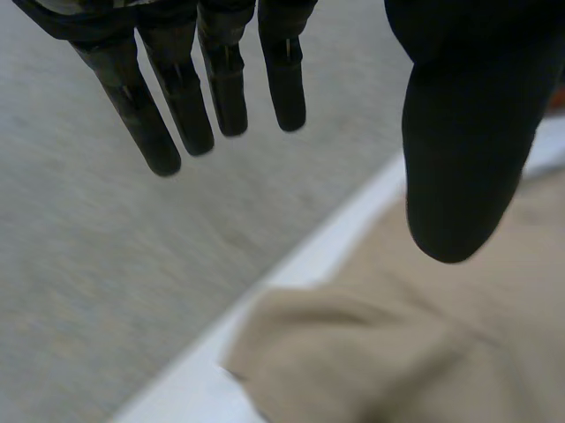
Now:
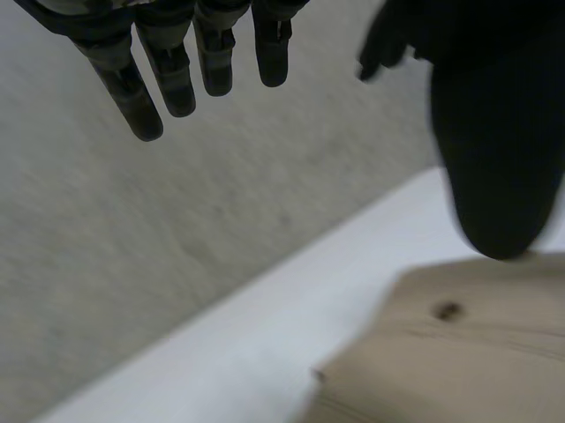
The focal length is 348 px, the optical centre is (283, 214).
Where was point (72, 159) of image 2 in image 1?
[120, 180]
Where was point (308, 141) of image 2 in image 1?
[317, 123]
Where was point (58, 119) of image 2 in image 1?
[101, 147]
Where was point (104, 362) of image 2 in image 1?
[178, 343]
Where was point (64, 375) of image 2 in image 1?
[149, 357]
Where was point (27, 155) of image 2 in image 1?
[84, 183]
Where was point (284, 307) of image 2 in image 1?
[321, 277]
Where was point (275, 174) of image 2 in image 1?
[292, 160]
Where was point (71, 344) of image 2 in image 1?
[150, 331]
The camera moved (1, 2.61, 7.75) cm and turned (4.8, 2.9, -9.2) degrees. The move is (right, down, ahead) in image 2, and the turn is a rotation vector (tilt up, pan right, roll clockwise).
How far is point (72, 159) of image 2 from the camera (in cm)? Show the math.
Match in image 1: (120, 180)
Lens distortion: small
Without the rotation = (120, 180) rotated by (-4.8, -2.9, 9.2) degrees = (105, 181)
Disparity in x = 105 - 72 = 33 px
Pixels from centre = 105 - 283 = -178 px
Depth = (focal length · move right - pixels from centre · move ahead) / disparity = (348 · 1 - (-178) · 7.75) / 33 = (348 - (-1379.5)) / 33 = 1727.5 / 33 = 52.3 cm
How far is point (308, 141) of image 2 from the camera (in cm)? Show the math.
Match in image 1: (317, 123)
Lens distortion: small
Without the rotation = (317, 123) rotated by (-4.8, -2.9, 9.2) degrees = (310, 159)
Disparity in y = 159 - 141 = 18 px
Pixels from centre = 159 - 214 = -55 px
Depth = (focal length · move down - pixels from centre · move ahead) / disparity = (348 · 2.61 - (-55) · 7.75) / 18 = (908.28 - (-426.25)) / 18 = 1334.53 / 18 = 74.1 cm
